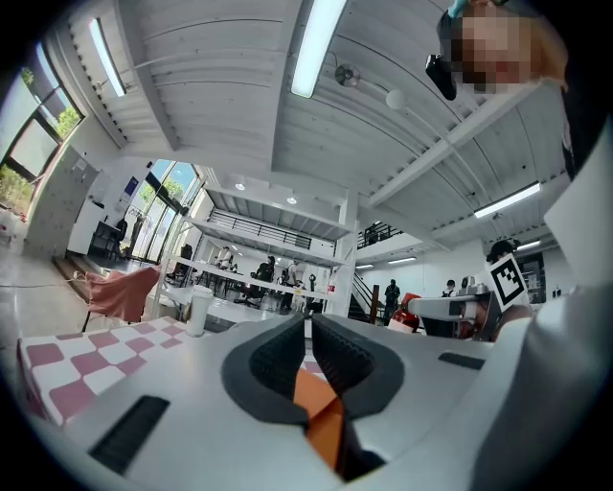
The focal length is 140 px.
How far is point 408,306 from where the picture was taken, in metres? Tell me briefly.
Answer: About 0.18 metres.
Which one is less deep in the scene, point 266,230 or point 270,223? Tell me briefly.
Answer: Looks like point 270,223.
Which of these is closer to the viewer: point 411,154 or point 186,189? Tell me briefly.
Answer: Closer: point 411,154
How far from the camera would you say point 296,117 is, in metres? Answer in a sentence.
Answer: Its depth is about 1.41 metres.
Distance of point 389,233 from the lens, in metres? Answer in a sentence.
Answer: It's about 4.81 metres away.
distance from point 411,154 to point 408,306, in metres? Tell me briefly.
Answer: Roughly 2.24 metres in a straight line.
